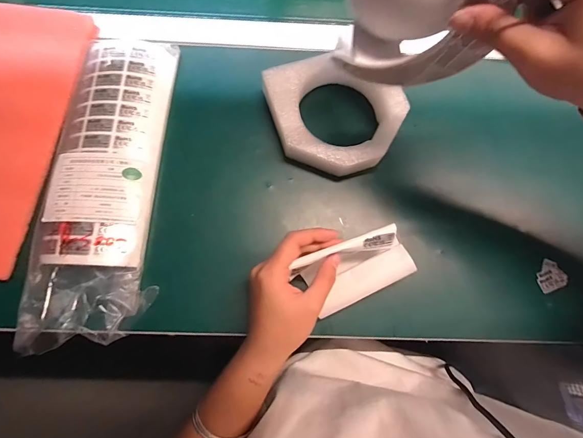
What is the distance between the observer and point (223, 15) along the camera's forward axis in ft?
1.357

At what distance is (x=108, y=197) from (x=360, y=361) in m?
0.335

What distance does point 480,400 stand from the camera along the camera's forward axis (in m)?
0.301

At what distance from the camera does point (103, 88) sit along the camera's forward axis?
359 millimetres

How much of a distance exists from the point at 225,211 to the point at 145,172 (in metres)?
0.140

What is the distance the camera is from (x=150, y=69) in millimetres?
368

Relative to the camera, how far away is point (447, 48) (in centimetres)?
22.9

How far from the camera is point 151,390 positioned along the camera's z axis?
1287 mm

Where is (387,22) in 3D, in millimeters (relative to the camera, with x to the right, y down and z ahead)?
(76, -156, 248)

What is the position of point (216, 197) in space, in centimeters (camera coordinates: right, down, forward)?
(-10.8, -3.2, 46.0)

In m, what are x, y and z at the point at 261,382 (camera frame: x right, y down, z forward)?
(-0.027, 0.145, 0.295)

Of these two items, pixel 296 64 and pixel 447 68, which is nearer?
pixel 447 68

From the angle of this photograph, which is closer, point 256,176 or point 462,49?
point 462,49

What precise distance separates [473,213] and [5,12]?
0.622 metres

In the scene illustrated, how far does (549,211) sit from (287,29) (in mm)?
400

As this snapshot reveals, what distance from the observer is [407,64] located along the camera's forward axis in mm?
247

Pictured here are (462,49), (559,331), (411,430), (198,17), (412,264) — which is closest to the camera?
(462,49)

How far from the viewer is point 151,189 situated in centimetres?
35.4

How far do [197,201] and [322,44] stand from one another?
268 mm

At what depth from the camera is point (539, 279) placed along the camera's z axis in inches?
14.15

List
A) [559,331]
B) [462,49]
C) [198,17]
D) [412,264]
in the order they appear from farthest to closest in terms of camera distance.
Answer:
[198,17] > [559,331] > [412,264] > [462,49]

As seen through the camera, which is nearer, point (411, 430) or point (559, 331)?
point (411, 430)

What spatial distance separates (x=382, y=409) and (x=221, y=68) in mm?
427
